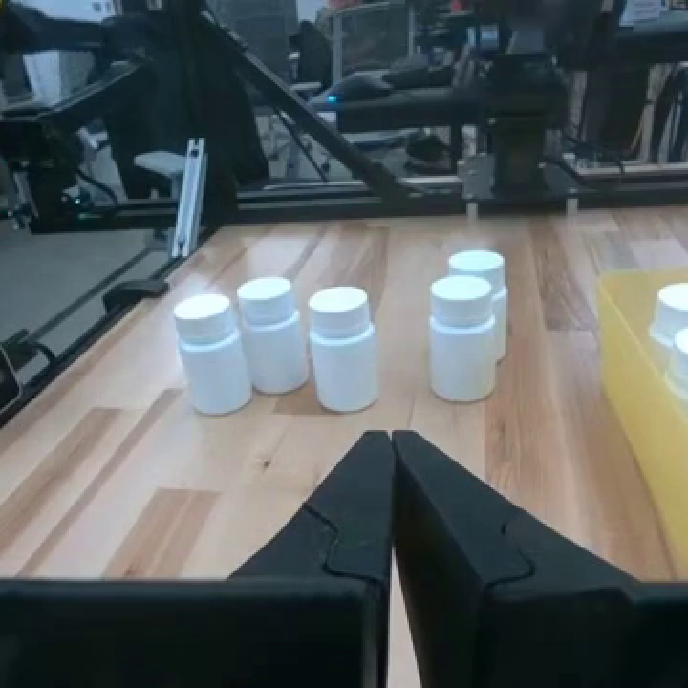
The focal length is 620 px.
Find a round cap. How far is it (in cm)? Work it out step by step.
Pixel: (266, 297)
Endpoints: (239, 306), (293, 295)
Span in the image = √((293 − 239)² + (306 − 295)²) = 55 px
True span ≈ 3.5 cm
Depth = focal length × true span ÷ span in the image = 620 × 3.5 ÷ 55 = 39.5 cm
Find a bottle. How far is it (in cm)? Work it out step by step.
Pixel: (211, 346)
Endpoints: (198, 298), (227, 412)
Span in the image = √((227 − 198)² + (412 − 298)²) = 118 px
True span ≈ 7.6 cm
Depth = focal length × true span ÷ span in the image = 620 × 7.6 ÷ 118 = 39.9 cm
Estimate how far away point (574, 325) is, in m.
0.457
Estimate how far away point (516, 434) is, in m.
0.353
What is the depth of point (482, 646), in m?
0.060
